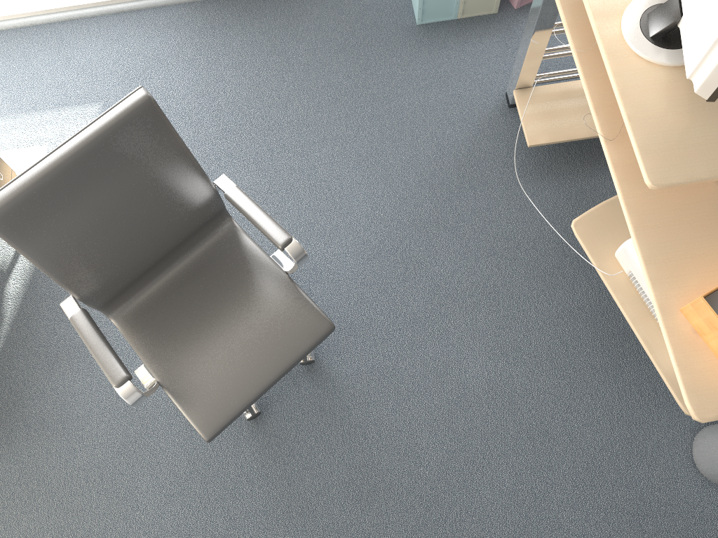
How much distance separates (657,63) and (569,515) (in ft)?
4.78

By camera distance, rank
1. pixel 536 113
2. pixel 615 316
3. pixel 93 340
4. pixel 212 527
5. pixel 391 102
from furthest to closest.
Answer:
pixel 391 102 → pixel 536 113 → pixel 615 316 → pixel 212 527 → pixel 93 340

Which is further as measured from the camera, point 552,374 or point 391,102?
point 391,102

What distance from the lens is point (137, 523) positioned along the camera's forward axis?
2152mm

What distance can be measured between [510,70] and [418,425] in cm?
157

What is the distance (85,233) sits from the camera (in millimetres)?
1580

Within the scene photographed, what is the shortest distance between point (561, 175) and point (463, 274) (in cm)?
60

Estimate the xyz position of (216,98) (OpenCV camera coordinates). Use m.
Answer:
(-0.63, -0.75, 2.73)

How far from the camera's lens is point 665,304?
159cm

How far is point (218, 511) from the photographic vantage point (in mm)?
2154

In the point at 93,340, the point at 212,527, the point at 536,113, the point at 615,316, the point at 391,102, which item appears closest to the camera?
the point at 93,340

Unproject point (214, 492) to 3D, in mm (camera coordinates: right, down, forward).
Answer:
(-504, 782, 2177)

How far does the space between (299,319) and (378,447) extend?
675 mm

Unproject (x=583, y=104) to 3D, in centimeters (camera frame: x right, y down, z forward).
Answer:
(89, -66, 248)

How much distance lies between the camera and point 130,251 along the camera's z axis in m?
1.70

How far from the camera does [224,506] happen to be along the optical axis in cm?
216

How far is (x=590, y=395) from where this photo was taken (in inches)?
87.9

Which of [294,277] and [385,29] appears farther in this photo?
[385,29]

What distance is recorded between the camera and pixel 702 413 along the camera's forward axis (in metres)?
1.49

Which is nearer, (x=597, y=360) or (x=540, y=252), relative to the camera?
(x=597, y=360)

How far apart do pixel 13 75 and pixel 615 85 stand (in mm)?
2566

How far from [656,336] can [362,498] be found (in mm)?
1119

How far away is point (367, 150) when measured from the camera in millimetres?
2607
